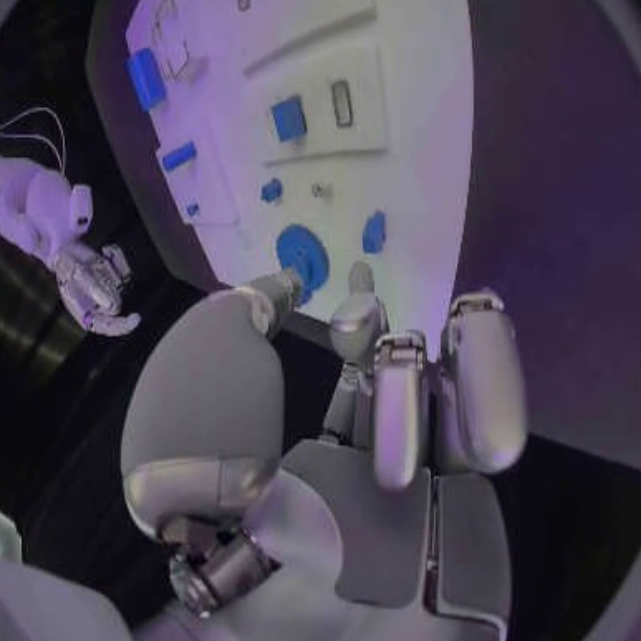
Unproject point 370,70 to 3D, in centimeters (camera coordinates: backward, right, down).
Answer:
(-10.1, 3.1, -11.9)

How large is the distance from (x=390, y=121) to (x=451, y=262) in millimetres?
90

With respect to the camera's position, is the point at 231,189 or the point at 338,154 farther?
the point at 231,189

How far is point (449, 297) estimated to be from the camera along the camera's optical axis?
166 millimetres

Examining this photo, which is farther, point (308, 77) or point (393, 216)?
point (393, 216)

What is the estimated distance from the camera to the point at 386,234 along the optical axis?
0.170 m

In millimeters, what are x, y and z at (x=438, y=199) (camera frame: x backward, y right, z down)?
(-132, 79, -64)

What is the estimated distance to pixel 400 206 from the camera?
0.150 m

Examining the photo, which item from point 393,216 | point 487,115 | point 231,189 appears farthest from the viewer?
point 231,189

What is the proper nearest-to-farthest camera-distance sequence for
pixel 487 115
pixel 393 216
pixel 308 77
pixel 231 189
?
pixel 487 115 < pixel 308 77 < pixel 393 216 < pixel 231 189

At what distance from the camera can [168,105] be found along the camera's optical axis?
0.622 feet

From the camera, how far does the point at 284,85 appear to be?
12.9 cm

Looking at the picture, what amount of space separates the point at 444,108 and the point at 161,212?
1.636ft

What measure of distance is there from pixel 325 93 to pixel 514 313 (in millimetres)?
190

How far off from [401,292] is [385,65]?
0.466 ft

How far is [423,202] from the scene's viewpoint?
0.139 metres

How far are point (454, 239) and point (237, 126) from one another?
0.654 feet

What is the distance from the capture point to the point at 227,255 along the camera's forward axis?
0.330 metres

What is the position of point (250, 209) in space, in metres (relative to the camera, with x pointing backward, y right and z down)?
(-0.238, -0.079, -0.101)

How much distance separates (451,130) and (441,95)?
1.8 centimetres

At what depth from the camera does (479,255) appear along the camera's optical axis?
13.6 centimetres

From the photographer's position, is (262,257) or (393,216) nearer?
(393,216)

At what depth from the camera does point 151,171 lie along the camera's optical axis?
302 millimetres
